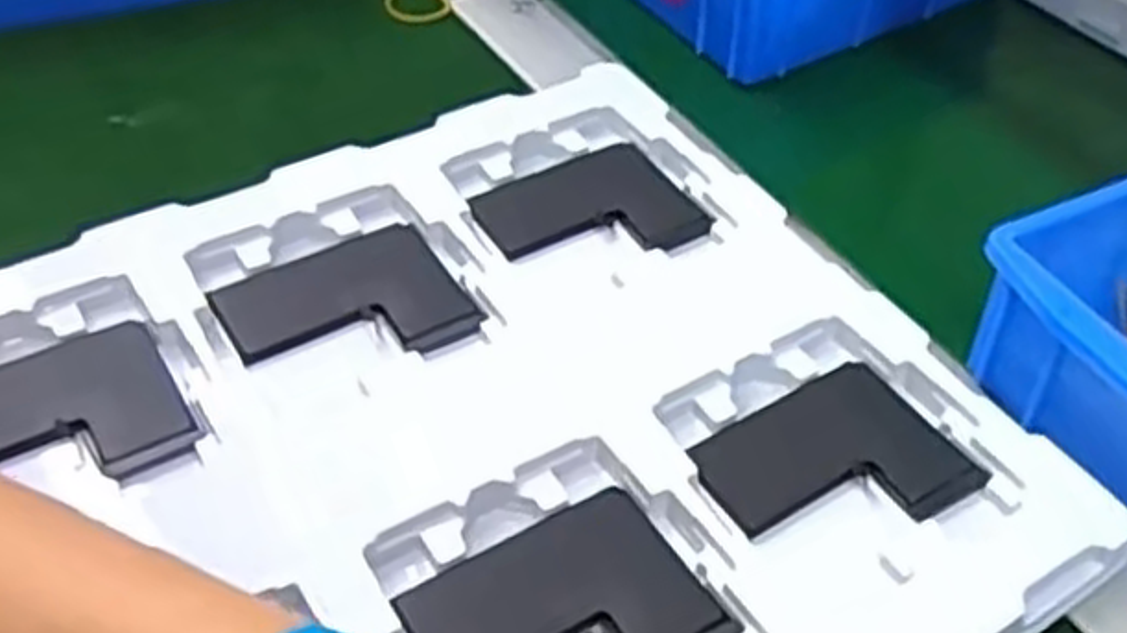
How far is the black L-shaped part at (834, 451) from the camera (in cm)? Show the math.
Endpoints: (687, 451), (989, 478)
Actual size ~ 9.6 cm
Apparent size = sqrt((989 - 687)**2 + (478 - 451)**2) = 303 px
Focal length ~ 1220 px
Depth = focal length * actual size / apparent size = 1220 * 9.6 / 303 = 38.7 cm
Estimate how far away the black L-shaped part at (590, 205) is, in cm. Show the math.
Endpoints: (470, 212), (692, 199)
Actual size ~ 8.6 cm
Apparent size = sqrt((692 - 470)**2 + (212 - 199)**2) = 222 px
Depth = focal length * actual size / apparent size = 1220 * 8.6 / 222 = 47.3 cm
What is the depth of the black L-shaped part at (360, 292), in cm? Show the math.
Endpoints: (237, 352), (450, 274)
Actual size ~ 7.9 cm
Apparent size = sqrt((450 - 237)**2 + (352 - 274)**2) = 227 px
Depth = focal length * actual size / apparent size = 1220 * 7.9 / 227 = 42.5 cm
